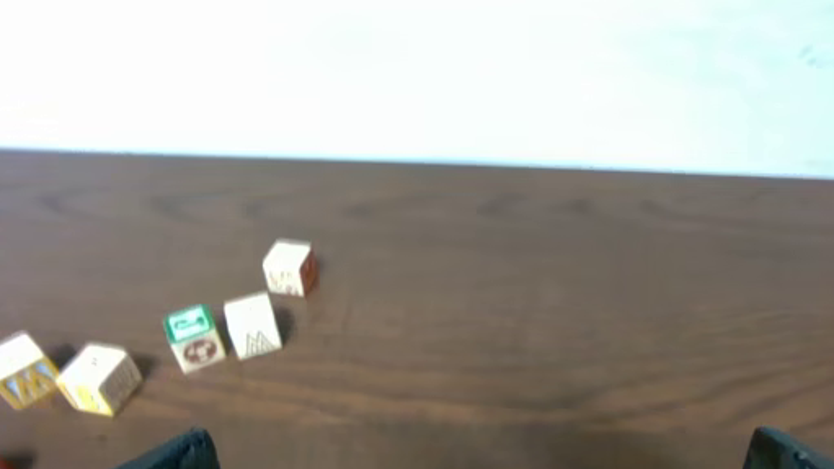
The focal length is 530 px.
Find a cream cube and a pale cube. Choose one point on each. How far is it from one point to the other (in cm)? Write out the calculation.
Cream cube: pixel (102, 379), depth ≈ 32.3 cm
Pale cube: pixel (22, 373), depth ≈ 32.9 cm
Gap across the image ≈ 5.5 cm
Depth gap = 32.9 − 32.3 = 0.6 cm
Straight-line distance = √(gap across the image² + depth gap²) = √(5.5² + 0.6²) = 5.5 cm
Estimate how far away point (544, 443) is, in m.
0.333
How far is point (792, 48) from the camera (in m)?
0.519
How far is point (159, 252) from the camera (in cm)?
46.2
